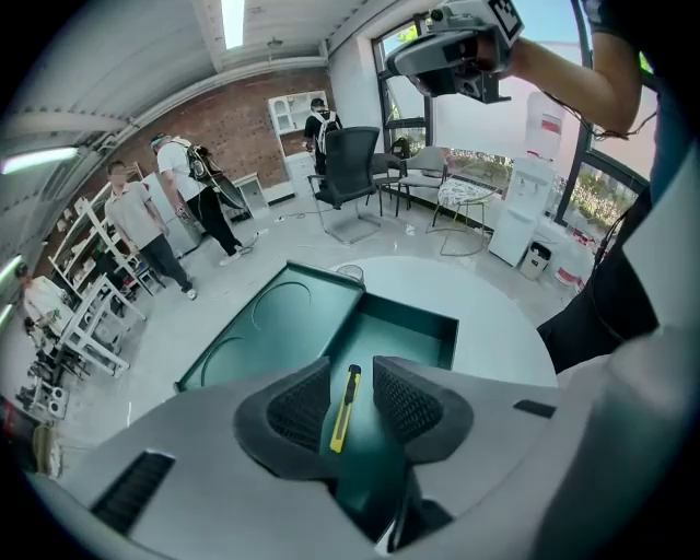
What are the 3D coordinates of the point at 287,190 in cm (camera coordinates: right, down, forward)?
(-170.1, -222.9, 390.6)

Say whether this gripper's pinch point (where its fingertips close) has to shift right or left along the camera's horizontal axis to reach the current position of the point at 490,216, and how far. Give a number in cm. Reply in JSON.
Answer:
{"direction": "right", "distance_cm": 172.7}

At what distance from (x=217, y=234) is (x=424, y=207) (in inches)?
121.66

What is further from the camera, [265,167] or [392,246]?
[265,167]

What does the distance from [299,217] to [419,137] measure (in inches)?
104.09

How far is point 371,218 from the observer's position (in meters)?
2.426

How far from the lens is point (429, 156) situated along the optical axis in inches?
74.28

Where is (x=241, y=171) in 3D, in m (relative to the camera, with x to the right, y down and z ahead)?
(-2.576, -2.433, 3.041)

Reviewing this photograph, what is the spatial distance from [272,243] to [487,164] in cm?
333.3

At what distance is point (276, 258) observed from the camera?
200.8cm

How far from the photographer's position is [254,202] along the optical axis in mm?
3326

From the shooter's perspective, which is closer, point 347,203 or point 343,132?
point 343,132

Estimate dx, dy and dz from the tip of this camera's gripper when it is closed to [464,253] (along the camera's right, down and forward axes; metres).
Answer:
(1.230, -0.298, 1.497)

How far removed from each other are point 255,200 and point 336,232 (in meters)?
2.547

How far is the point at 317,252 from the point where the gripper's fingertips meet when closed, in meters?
1.941

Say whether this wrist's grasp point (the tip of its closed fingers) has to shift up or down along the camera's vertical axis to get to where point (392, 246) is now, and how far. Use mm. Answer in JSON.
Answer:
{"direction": "up", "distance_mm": 388}

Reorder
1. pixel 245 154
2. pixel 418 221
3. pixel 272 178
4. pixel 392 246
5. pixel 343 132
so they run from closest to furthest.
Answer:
pixel 343 132 < pixel 392 246 < pixel 418 221 < pixel 245 154 < pixel 272 178

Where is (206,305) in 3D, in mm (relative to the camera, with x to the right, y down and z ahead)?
(-1740, 364, 1581)

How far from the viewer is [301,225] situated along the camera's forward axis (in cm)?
258.7

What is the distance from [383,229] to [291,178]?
2.858 m

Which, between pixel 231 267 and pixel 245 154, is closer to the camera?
pixel 231 267

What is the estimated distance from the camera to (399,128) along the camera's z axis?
2560 mm

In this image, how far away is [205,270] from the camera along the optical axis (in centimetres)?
210.0

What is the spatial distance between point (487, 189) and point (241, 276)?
11.214 ft

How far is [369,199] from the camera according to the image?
2.997 metres

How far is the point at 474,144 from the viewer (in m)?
1.672

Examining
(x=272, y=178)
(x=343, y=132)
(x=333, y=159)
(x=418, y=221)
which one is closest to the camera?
(x=343, y=132)
